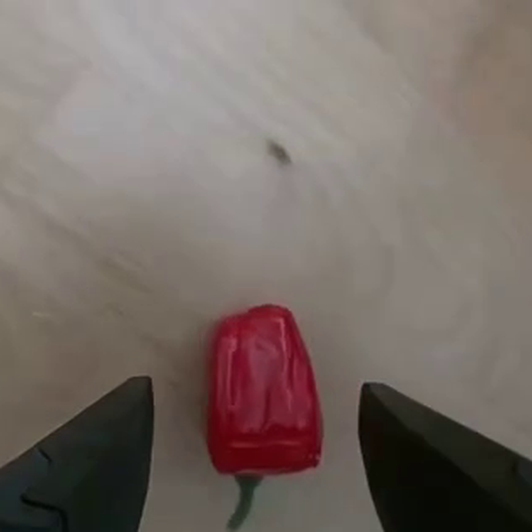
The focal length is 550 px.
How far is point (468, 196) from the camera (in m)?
0.136
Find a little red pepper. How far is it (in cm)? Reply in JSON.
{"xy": [266, 404], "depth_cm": 11.0}
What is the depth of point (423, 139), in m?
0.132
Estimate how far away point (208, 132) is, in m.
0.125
